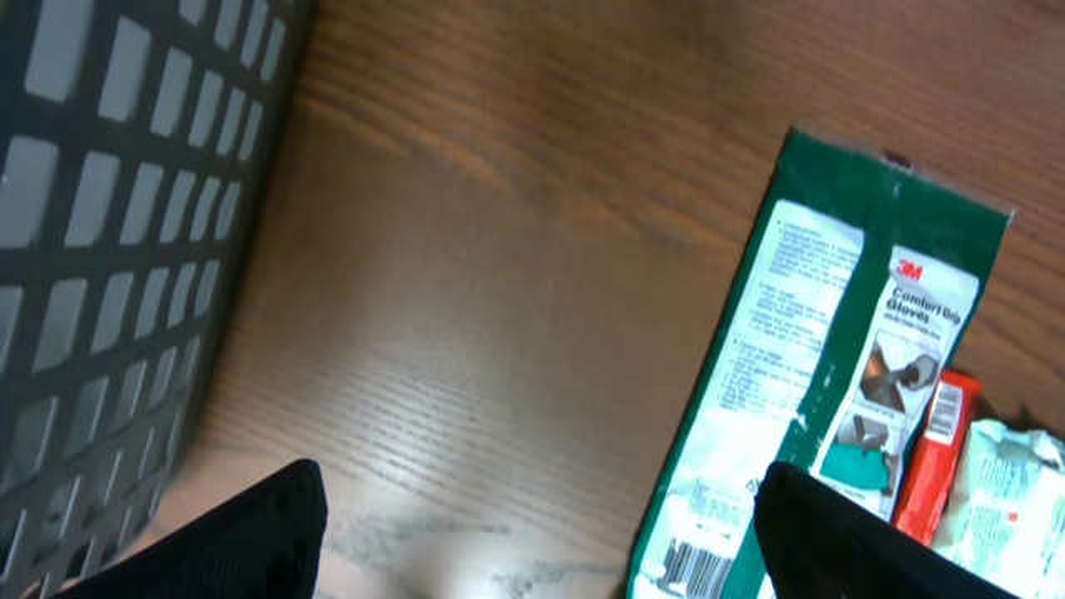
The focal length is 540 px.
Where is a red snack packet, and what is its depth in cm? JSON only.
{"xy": [929, 476], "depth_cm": 30.3}
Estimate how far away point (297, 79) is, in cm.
28.2
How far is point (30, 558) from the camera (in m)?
0.179
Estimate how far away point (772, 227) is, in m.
0.291
